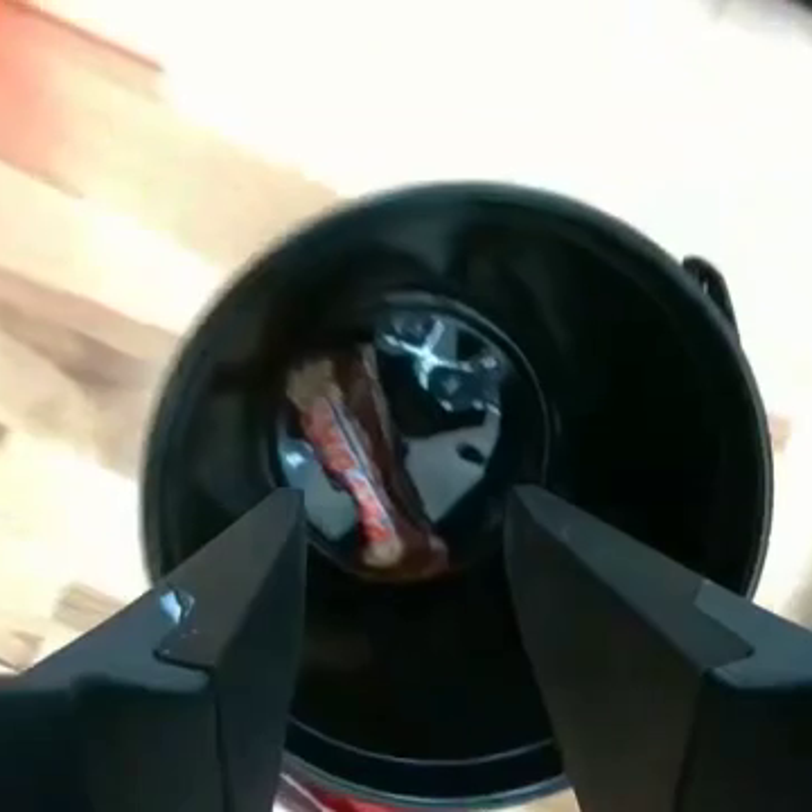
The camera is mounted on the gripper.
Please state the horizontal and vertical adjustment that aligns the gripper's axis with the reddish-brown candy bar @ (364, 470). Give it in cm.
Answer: The in-plane displacement from the gripper axis to the reddish-brown candy bar @ (364, 470) amounts to 0.8 cm to the left and 5.6 cm down.
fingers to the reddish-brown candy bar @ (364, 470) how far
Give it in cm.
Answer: The reddish-brown candy bar @ (364, 470) is 14.9 cm away.
